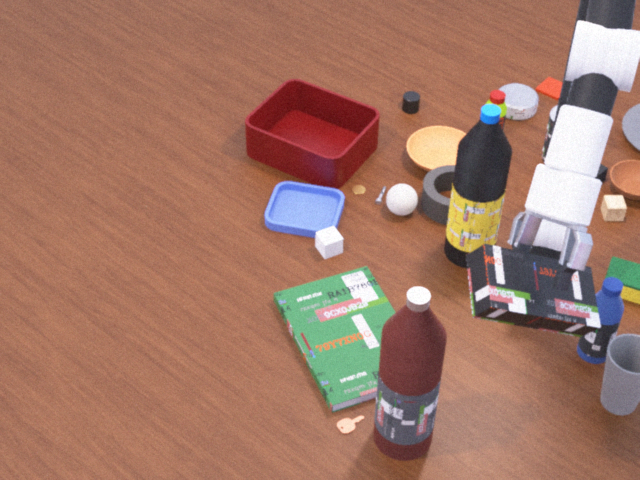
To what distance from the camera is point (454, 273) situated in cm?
185.7

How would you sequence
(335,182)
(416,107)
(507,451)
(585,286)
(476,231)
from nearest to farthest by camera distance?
1. (585,286)
2. (507,451)
3. (476,231)
4. (335,182)
5. (416,107)

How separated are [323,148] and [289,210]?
189 mm

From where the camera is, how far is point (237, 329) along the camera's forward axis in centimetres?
175.9

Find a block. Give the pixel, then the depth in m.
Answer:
(329, 242), 1.856 m

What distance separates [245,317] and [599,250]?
63.9 cm

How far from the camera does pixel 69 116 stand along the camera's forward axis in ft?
7.069

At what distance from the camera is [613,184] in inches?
78.20

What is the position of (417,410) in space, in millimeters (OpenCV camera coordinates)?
(136, 237, 1498)

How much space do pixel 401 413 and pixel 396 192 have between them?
535mm

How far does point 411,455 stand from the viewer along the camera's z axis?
1.574 meters

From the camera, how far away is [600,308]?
1.641 m

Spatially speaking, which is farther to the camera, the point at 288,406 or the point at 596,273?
the point at 596,273

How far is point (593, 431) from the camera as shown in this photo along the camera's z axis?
63.92 inches

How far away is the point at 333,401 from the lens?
1633 millimetres

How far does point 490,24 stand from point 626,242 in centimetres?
71.5

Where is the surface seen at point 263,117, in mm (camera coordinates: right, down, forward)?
(-110, -238, 2087)

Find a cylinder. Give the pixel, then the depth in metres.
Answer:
[411,102], 2.153 metres

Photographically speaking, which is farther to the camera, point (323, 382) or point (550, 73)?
point (550, 73)
